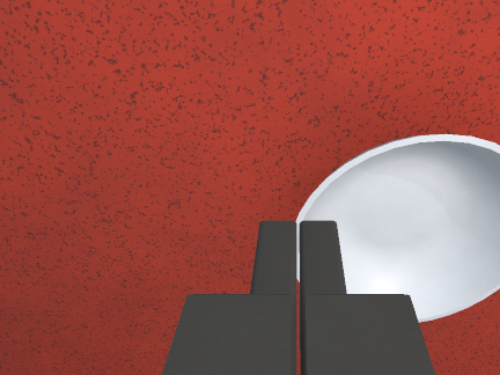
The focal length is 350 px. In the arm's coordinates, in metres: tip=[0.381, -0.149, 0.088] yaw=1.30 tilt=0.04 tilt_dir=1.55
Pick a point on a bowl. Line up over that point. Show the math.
Bowl: at (432, 220)
Where the gripper would land: (291, 121)
Offset right in the image ≈ 0.076 m
Offset up in the image ≈ -0.059 m
Image right, in the arm's axes = (cos(yaw), sin(yaw)) = (cos(1.30), sin(1.30)) = (0.267, 0.964)
Image up, in the arm's axes = (-sin(yaw), cos(yaw)) = (-0.964, 0.267)
Move = offset right · image right + offset up · image up = 0.076 · (0.267, 0.964) + (-0.059) · (-0.964, 0.267) = (0.077, 0.058) m
Goal = tip + move = (0.381, -0.149) + (0.077, 0.058) = (0.458, -0.091) m
Length of the move = √(0.077² + 0.058²) = 0.096 m
Lined up before the move (within 0.02 m)? 0.096 ≥ 0.02, so no
